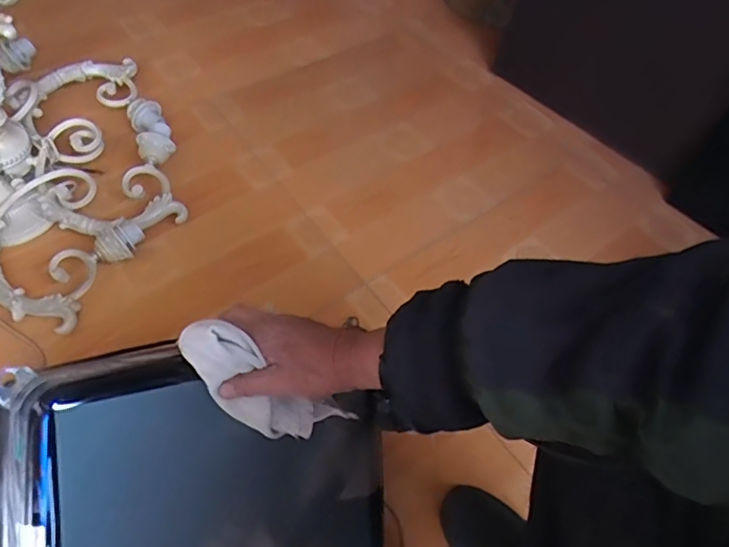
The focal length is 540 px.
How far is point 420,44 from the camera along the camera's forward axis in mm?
1419

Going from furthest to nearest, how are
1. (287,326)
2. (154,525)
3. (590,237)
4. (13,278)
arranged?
(590,237) > (13,278) > (154,525) > (287,326)

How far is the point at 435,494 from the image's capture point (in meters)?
0.81

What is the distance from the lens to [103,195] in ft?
3.56

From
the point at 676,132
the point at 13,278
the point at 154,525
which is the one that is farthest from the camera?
the point at 676,132

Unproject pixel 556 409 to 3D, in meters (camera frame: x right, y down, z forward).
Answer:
(0.125, 0.088, 0.359)

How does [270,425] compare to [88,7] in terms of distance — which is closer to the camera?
[270,425]

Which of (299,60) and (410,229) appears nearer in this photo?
(410,229)

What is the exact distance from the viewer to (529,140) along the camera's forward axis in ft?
4.13

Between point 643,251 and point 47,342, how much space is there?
3.841 feet

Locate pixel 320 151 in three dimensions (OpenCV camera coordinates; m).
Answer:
(-0.095, -0.262, 1.164)

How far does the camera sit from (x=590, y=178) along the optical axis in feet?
3.86

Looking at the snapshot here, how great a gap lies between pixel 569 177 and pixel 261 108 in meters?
0.70

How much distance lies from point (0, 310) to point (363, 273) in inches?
24.36

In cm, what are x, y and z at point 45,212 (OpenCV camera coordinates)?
(-57.9, -11.0, 98.2)

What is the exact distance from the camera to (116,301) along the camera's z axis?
95.4cm

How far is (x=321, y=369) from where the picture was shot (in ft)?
1.53

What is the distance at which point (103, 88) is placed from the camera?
3.770 feet

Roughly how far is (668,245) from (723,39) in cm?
45.8

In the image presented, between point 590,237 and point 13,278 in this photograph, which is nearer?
point 13,278

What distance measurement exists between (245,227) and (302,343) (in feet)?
2.07

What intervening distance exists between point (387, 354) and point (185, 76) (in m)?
1.09

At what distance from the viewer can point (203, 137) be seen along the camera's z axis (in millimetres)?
1220
